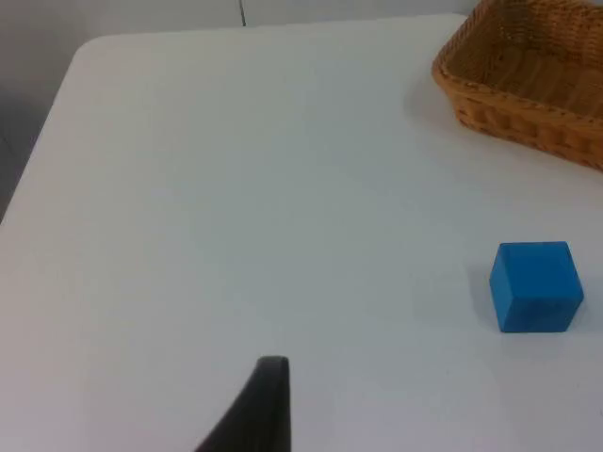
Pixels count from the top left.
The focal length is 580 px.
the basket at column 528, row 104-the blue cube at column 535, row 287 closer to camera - The blue cube
